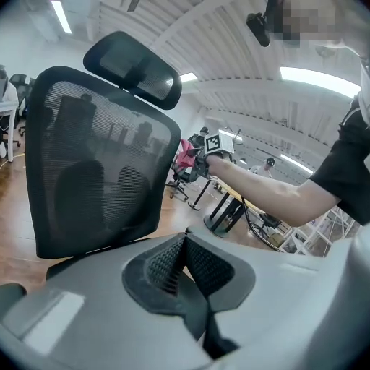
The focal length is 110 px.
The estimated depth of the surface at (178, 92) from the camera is 13.0 inches.
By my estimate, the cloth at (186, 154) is 18.2 inches from the camera.
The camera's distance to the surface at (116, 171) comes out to 11.1 inches.
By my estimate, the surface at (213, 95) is 114.0 inches from the camera.
